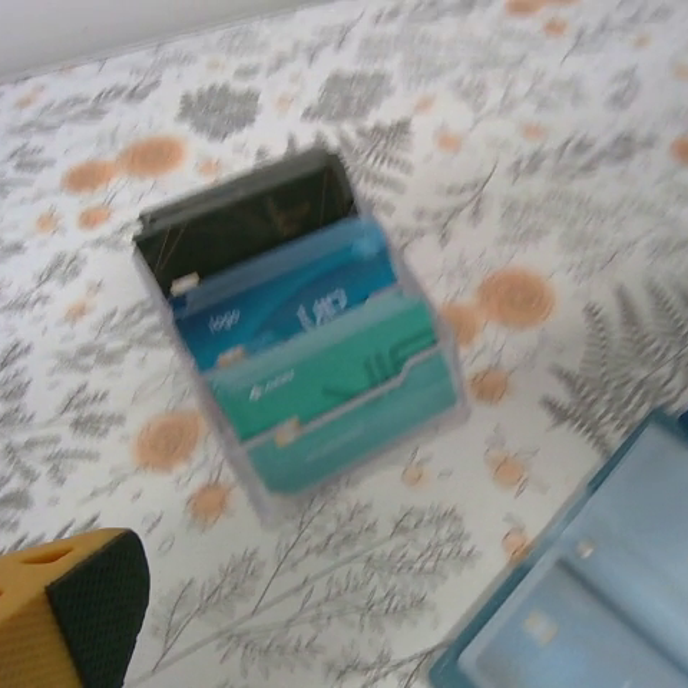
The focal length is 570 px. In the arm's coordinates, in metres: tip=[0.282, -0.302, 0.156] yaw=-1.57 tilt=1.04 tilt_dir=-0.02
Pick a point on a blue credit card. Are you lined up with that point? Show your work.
Blue credit card: pixel (317, 278)
Going straight down, the gripper lands at: (413, 650)
Gap right in the image ≈ -0.039 m
Gap up in the image ≈ 0.134 m
Image right, in the arm's axes = (cos(yaw), sin(yaw)) = (cos(-1.57), sin(-1.57)) = (0.001, -1.000)
Image up, in the arm's axes = (-sin(yaw), cos(yaw)) = (1.000, 0.001)
Move = gap right × image right + gap up × image up = -0.039 × (0.001, -1.000) + 0.134 × (1.000, 0.001) = (0.134, 0.039) m
Goal = tip + move = (0.282, -0.302) + (0.134, 0.039) = (0.416, -0.263) m
Length of the move = √(0.134² + 0.039²) = 0.140 m
Lined up (within 0.02 m)? 0.140 ≥ 0.02, so no
